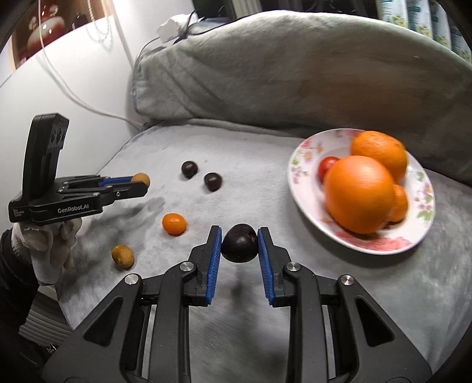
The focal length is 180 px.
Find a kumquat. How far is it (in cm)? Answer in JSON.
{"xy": [174, 223], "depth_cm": 18.6}
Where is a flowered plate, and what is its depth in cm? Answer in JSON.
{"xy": [304, 153], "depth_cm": 20.0}
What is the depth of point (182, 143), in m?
0.338
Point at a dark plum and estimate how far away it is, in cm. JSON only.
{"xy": [239, 243], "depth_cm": 10.6}
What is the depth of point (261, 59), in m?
0.201
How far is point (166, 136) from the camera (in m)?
0.377
